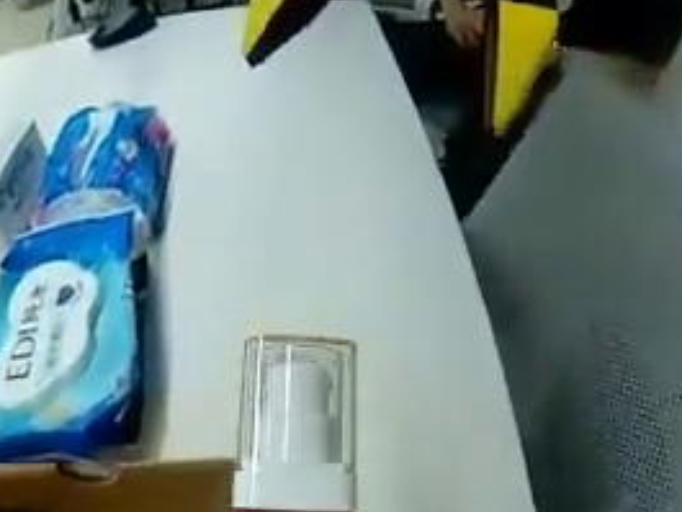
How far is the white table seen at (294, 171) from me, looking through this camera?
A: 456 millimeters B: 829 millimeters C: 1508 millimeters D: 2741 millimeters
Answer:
A
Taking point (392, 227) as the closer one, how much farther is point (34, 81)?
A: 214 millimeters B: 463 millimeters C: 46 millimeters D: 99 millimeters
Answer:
A
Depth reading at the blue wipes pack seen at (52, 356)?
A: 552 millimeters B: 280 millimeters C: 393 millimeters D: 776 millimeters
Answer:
B
